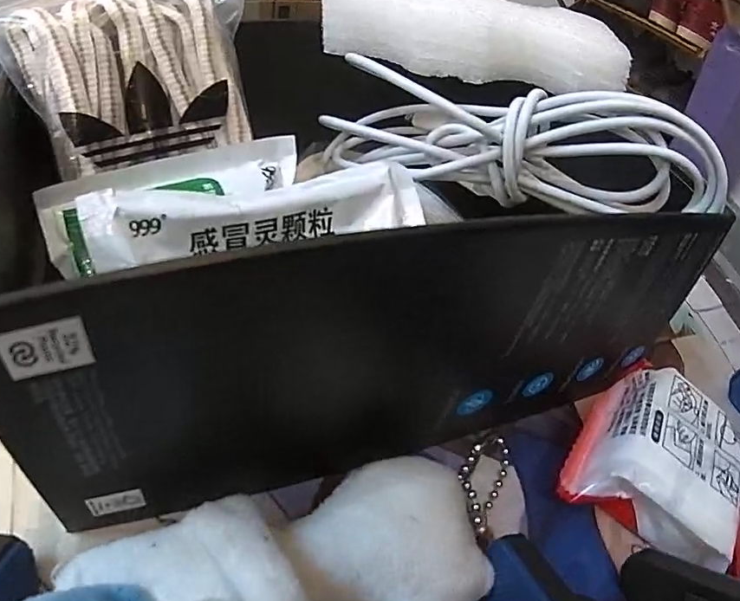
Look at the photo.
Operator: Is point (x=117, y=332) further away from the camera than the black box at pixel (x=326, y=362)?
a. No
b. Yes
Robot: a
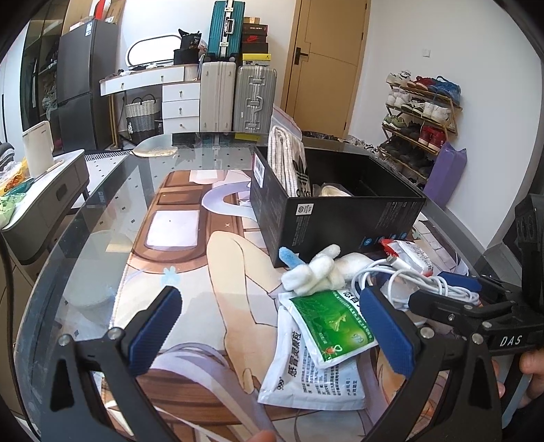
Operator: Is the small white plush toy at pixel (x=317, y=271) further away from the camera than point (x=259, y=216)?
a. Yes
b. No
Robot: b
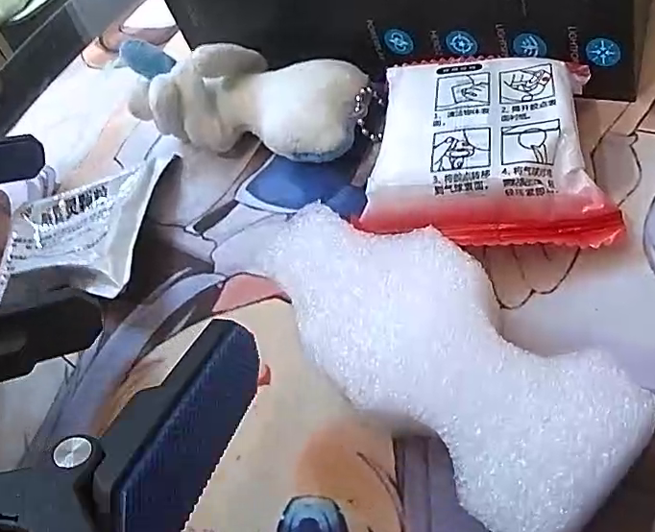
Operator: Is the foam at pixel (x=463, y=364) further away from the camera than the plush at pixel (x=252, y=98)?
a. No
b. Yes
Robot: a
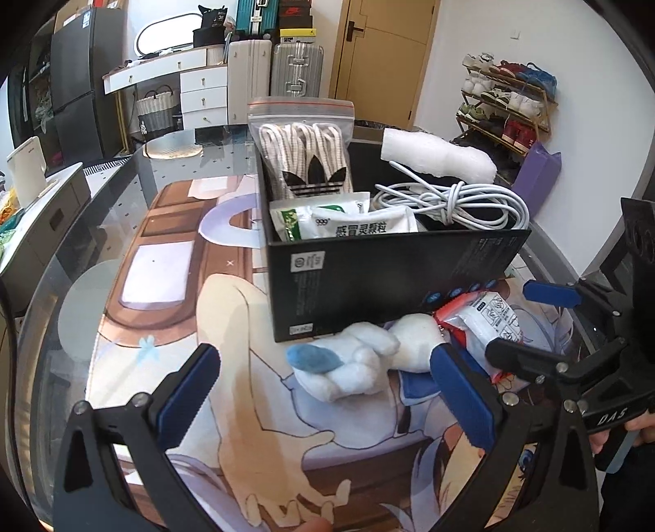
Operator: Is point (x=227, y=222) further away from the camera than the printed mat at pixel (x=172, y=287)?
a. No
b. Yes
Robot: b
